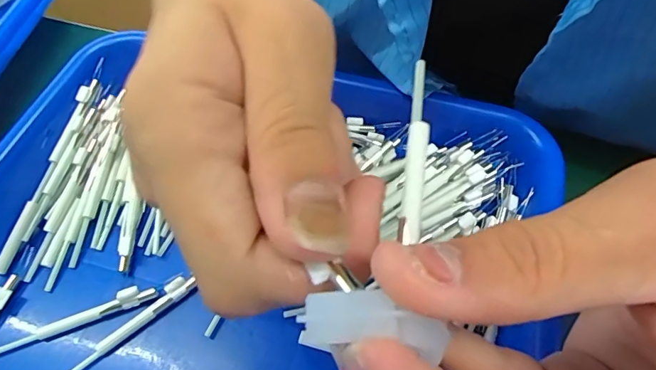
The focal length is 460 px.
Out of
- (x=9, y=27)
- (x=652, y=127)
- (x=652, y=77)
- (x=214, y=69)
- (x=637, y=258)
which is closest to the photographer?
(x=637, y=258)

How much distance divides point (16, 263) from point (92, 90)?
92 mm

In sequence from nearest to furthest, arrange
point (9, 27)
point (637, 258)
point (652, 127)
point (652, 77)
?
1. point (637, 258)
2. point (652, 77)
3. point (652, 127)
4. point (9, 27)

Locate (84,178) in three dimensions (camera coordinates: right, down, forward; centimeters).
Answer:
(-11.6, -0.3, 22.0)

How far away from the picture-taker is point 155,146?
0.333 ft

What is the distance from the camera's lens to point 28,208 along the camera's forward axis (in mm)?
211

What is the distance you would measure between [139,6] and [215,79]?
1.107 m

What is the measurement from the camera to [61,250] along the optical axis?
0.680 feet

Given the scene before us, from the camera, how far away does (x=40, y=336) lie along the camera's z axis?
0.619 feet

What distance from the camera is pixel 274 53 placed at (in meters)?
0.110

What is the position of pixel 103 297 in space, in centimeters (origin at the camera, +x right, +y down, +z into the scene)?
(-9.7, 4.9, 19.8)

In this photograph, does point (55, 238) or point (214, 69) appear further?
point (55, 238)

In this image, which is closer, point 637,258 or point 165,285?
point 637,258

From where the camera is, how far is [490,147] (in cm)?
22.0

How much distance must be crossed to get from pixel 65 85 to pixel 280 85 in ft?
0.582

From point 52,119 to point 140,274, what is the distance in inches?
3.65

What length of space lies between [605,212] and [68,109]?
24.1 cm

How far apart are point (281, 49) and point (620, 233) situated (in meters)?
0.083

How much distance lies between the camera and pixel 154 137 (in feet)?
0.335

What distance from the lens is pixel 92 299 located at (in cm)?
19.8

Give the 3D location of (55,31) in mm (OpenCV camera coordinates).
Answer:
(-172, -97, 294)

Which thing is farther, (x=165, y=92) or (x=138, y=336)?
(x=138, y=336)

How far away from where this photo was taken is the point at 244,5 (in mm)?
119
